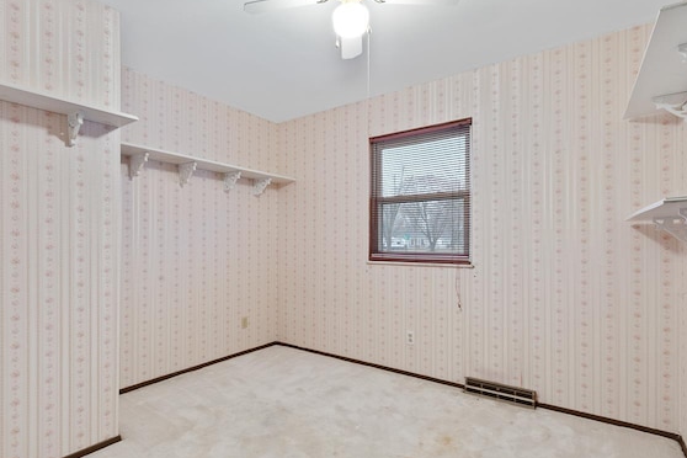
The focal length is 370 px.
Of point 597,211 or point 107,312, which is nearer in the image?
point 107,312

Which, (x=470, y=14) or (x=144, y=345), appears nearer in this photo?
(x=470, y=14)

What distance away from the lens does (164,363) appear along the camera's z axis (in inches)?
121

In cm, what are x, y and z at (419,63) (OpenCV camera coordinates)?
(58, -127, 288)

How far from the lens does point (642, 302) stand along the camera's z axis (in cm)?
239

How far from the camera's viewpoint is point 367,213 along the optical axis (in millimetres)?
3569

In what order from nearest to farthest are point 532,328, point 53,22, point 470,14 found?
point 53,22 < point 470,14 < point 532,328

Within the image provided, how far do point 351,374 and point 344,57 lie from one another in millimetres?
2535

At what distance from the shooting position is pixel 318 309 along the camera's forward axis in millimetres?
3862

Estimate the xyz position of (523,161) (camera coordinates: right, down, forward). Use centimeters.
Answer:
(132, -49, 279)

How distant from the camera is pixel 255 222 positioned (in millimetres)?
3957

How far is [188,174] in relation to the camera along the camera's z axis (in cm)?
318

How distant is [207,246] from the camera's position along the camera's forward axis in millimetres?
3455

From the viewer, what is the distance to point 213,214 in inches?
139

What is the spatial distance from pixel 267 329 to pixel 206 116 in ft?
7.65

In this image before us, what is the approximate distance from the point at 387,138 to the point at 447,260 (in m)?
1.25

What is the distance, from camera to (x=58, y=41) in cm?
192

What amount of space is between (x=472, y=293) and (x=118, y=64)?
2.92m

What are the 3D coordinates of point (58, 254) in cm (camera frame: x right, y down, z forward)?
(-153, 14, 189)

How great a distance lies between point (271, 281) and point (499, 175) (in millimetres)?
2577

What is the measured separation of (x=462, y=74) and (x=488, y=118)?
0.45m

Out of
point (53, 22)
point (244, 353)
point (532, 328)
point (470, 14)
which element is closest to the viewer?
point (53, 22)

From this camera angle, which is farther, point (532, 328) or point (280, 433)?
point (532, 328)
